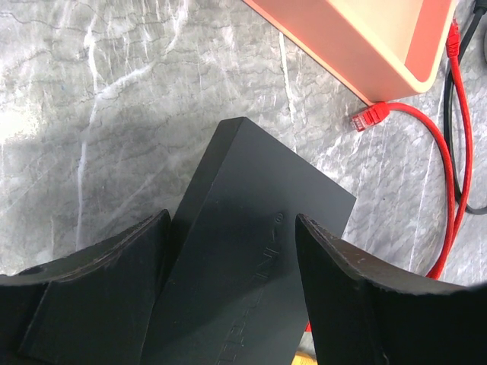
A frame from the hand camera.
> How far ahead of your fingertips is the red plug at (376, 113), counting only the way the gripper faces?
3.7 inches
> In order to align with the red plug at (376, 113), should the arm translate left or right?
right
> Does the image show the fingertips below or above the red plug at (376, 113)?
below
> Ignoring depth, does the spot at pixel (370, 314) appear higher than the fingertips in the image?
no
